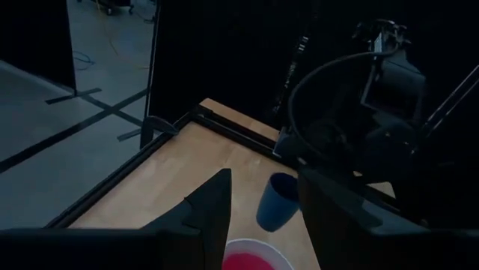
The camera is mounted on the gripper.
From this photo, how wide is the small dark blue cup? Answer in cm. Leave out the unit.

6.9

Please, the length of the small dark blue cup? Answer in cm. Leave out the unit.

11.9

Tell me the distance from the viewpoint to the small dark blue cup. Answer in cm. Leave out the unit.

44.2

